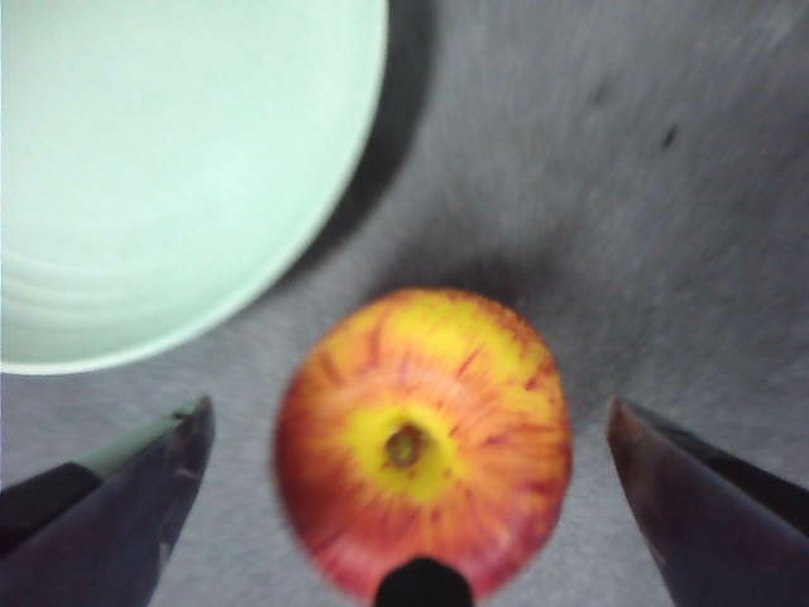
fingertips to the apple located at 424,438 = 1.6 centimetres.
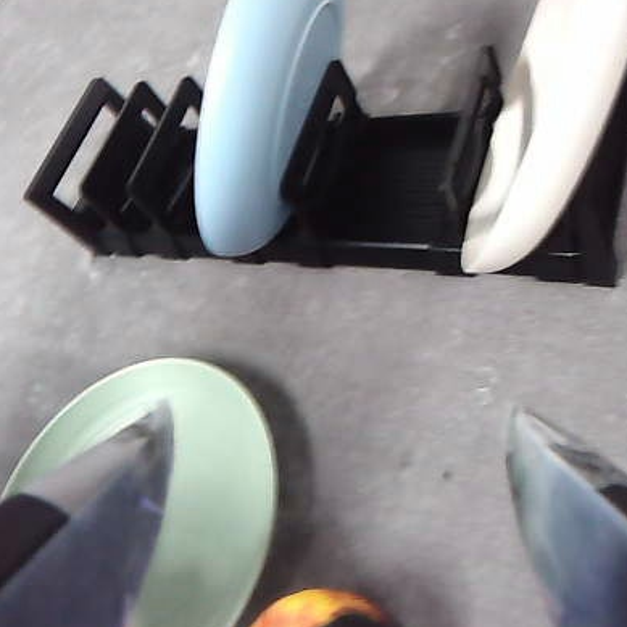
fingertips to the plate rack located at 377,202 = 35.8 centimetres.
